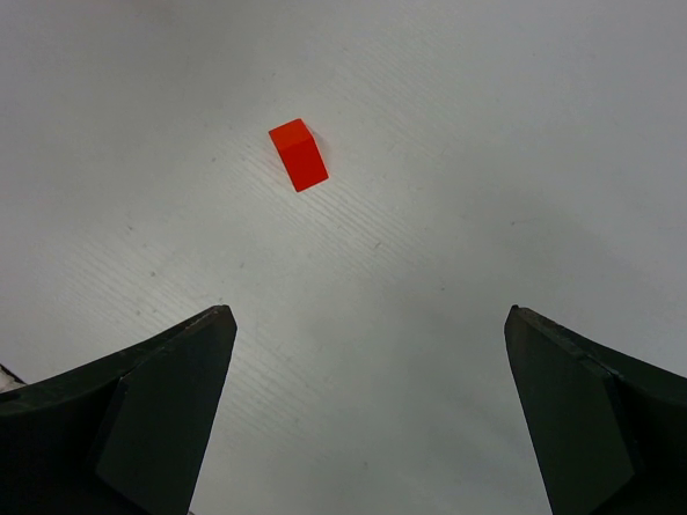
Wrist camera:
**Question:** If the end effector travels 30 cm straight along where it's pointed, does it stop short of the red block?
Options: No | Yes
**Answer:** No

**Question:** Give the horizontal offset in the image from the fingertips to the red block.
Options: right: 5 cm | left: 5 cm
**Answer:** left: 5 cm

